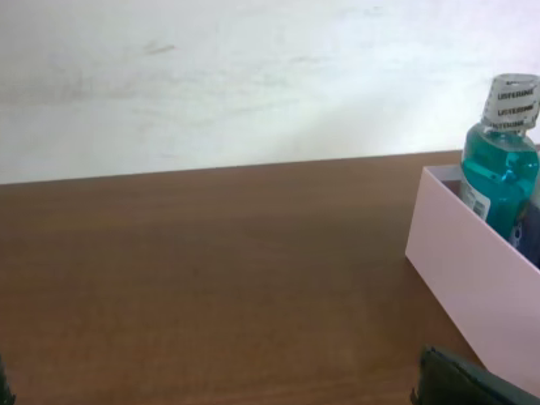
**Question:** The blue mouthwash bottle at (x=498, y=153) right of the gripper? Write 1 for yes and 0 for no.
**Answer:** 1

